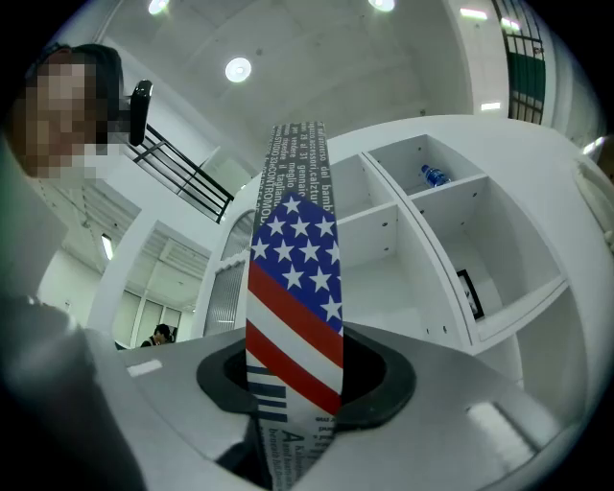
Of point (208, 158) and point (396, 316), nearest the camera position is point (396, 316).
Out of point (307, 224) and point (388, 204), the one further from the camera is point (388, 204).
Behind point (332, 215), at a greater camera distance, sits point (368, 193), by 56.6 centimetres.
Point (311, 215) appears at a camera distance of 9.3 centimetres.
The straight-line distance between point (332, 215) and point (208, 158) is 403.1 centimetres.
